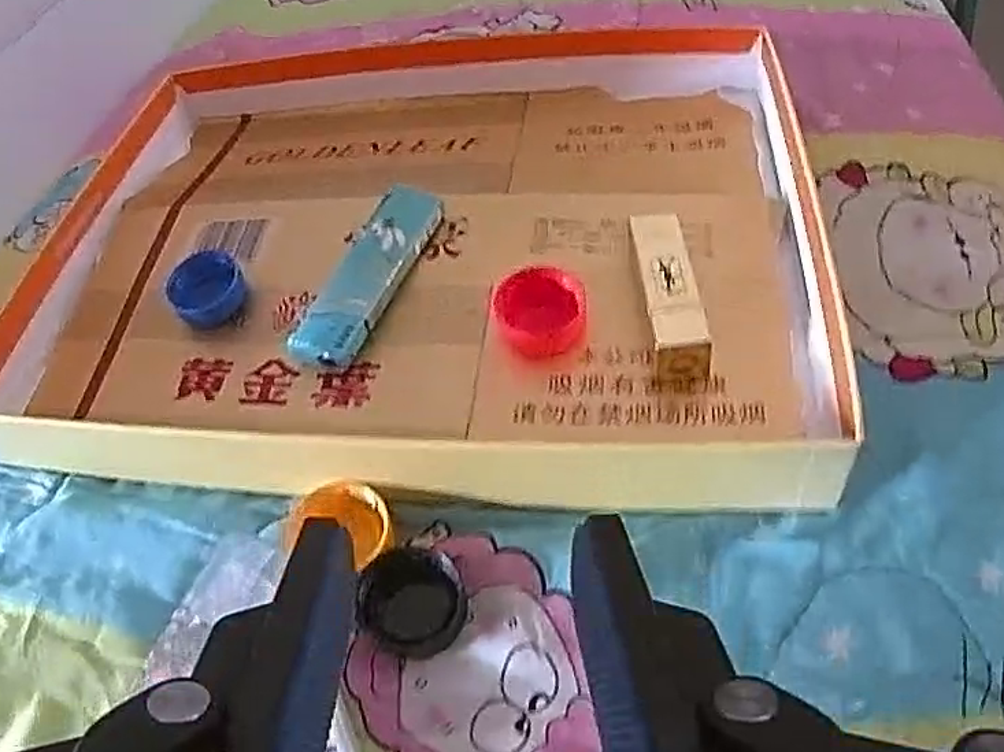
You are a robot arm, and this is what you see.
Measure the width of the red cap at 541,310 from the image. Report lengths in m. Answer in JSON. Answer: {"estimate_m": 0.035}
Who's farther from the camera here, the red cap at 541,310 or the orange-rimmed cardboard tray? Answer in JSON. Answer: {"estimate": "red cap"}
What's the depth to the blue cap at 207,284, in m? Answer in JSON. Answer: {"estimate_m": 0.317}
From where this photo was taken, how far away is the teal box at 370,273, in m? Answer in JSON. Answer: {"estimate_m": 0.298}
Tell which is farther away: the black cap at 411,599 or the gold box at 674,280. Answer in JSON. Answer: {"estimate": "gold box"}
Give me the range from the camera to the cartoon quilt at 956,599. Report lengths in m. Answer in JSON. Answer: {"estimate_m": 0.193}
